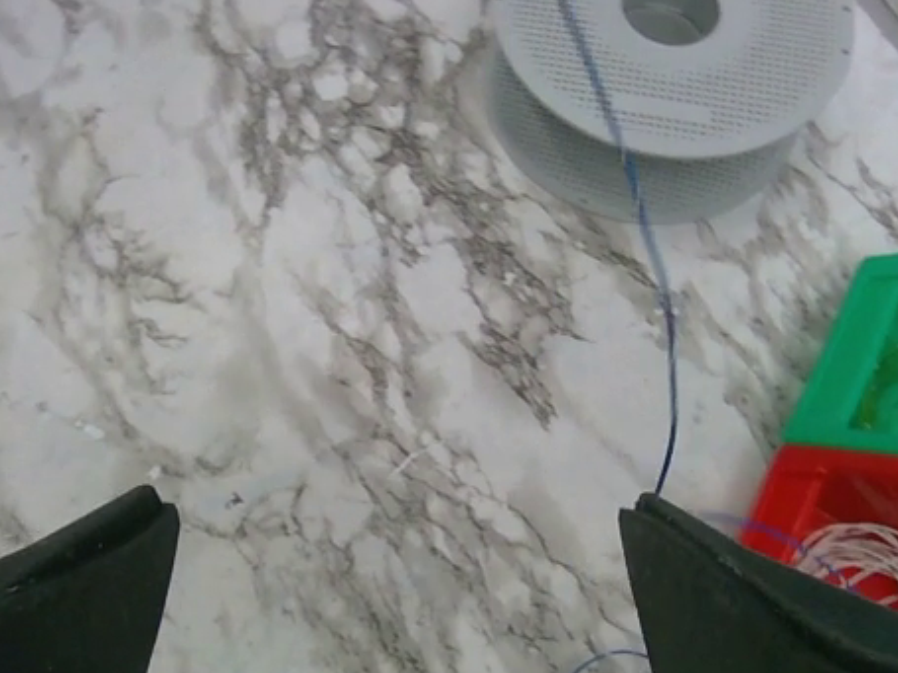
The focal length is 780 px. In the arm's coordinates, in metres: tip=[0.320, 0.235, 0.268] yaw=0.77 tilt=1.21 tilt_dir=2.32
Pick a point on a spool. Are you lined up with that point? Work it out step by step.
Spool: at (719, 32)
Going straight down, the gripper lands at: (402, 619)
Gap right in the image ~ 0.175 m
Gap up in the image ~ 0.300 m
Image right, in the arm's axes = (cos(yaw), sin(yaw)) = (cos(0.77), sin(0.77)) = (0.718, 0.696)
Image up, in the arm's axes = (-sin(yaw), cos(yaw)) = (-0.696, 0.718)
Move = gap right * image right + gap up * image up = 0.175 * (0.718, 0.696) + 0.300 * (-0.696, 0.718) = (-0.083, 0.337) m
Goal = tip + move = (0.320, 0.235) + (-0.083, 0.337) = (0.237, 0.572) m
Distance to move = sqrt((-0.083)**2 + 0.337**2) = 0.347 m
Lined up (within 0.02 m)? 0.347 >= 0.02, so no
